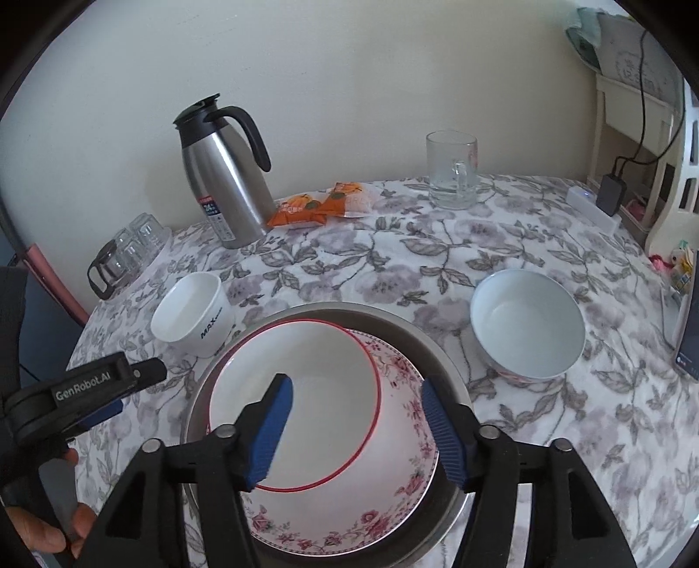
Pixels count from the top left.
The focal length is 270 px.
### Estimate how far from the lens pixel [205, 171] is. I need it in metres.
0.340 metres

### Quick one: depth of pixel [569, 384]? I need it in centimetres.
18.9 centimetres

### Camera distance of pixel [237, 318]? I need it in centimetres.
33.6 centimetres

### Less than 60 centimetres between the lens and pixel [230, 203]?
yes

